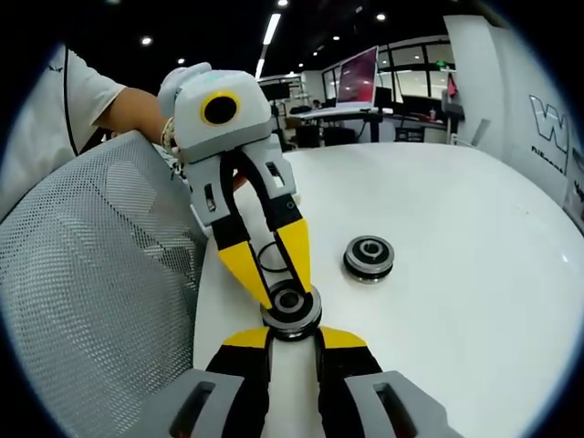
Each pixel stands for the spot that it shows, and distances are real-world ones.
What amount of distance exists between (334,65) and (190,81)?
16.558 feet

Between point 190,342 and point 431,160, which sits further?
point 431,160

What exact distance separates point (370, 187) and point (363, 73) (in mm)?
499

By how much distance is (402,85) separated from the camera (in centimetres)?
220.7

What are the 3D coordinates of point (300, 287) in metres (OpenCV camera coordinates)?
(0.004, 0.039, 0.126)

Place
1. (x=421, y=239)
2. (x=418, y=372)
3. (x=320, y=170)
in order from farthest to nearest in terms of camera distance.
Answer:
(x=320, y=170) > (x=421, y=239) > (x=418, y=372)

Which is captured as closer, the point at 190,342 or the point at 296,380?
the point at 296,380

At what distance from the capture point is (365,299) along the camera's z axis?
13.3 cm

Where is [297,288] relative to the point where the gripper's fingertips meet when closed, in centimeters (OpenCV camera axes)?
(-0.2, -2.1, 0.4)

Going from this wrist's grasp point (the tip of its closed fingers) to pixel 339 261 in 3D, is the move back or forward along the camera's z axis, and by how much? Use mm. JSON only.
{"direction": "forward", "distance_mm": 44}

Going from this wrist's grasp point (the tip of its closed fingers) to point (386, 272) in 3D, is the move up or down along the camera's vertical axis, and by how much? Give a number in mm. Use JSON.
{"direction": "up", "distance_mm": 28}

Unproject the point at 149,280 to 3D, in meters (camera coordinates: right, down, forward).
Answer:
(-0.142, 0.050, 0.145)

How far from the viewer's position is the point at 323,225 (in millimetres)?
214

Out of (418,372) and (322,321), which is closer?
(418,372)

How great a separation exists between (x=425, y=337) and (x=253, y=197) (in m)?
0.287

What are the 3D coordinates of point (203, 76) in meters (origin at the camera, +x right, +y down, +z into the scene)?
(-0.067, -0.114, 0.098)

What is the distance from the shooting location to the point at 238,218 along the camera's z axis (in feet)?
0.436

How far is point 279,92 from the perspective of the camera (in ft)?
8.544

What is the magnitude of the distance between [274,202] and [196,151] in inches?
2.92

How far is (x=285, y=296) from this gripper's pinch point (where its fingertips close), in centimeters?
2.0

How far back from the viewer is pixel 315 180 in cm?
32.1

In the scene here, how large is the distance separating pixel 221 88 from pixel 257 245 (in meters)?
0.154

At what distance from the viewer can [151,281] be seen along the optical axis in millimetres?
148

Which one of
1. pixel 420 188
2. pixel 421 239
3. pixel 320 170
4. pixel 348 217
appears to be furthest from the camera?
pixel 320 170

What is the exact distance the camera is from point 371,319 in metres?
0.119

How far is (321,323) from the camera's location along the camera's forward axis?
124 millimetres

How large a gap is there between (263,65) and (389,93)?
301.7cm
